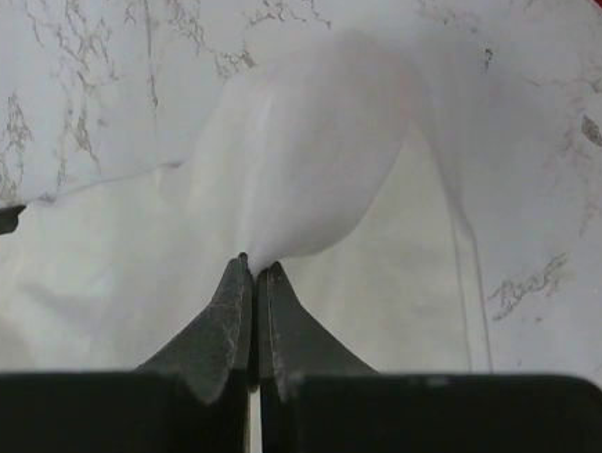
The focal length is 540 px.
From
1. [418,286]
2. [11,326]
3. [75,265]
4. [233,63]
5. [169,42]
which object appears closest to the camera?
[418,286]

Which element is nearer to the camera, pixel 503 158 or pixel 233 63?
pixel 503 158

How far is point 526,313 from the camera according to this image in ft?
0.795

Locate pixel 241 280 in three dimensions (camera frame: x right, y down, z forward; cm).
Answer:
(-1.4, 1.2, 12.5)

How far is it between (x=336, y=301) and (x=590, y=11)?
0.174m

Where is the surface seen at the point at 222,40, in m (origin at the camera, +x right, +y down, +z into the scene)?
(-0.048, -0.113, 0.320)

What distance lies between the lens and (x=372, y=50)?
0.272 metres

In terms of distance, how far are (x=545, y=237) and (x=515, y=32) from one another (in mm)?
92

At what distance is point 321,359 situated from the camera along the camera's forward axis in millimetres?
83

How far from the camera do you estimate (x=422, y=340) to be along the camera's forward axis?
0.865 feet

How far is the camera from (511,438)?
3.3 centimetres

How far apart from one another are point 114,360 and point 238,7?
240 millimetres

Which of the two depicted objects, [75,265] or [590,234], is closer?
[590,234]

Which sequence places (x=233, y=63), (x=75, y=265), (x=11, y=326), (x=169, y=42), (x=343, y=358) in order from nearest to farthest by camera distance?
(x=343, y=358) → (x=233, y=63) → (x=169, y=42) → (x=75, y=265) → (x=11, y=326)

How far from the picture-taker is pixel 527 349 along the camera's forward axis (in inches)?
9.54

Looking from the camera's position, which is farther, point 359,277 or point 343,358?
point 359,277

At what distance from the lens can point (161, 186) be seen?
0.338 m

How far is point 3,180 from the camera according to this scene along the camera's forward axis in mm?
423

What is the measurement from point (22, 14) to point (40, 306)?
0.771 feet

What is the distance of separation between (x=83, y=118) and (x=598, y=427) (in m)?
0.396

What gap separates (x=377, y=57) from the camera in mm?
270

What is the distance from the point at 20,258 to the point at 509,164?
354 millimetres

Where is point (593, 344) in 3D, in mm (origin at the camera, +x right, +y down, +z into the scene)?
(119, 48, 231)
